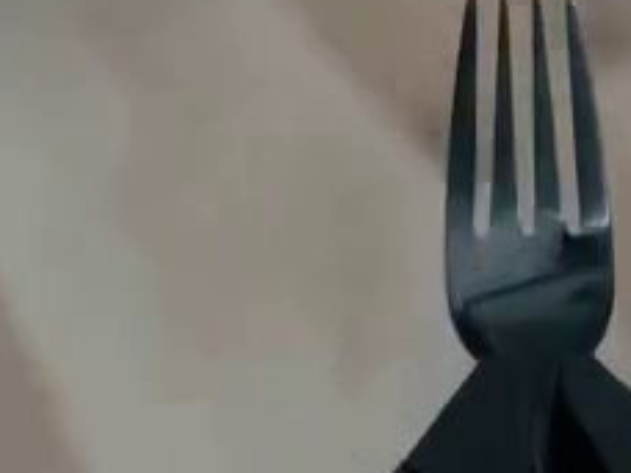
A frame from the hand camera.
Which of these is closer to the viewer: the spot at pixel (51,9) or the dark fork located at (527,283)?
dark fork located at (527,283)
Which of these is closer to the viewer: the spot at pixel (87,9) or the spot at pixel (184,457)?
spot at pixel (184,457)
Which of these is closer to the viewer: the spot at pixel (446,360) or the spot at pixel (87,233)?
spot at pixel (446,360)
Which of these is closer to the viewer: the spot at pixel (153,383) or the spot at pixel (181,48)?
spot at pixel (153,383)
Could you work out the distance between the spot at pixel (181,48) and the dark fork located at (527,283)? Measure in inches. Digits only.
5.1
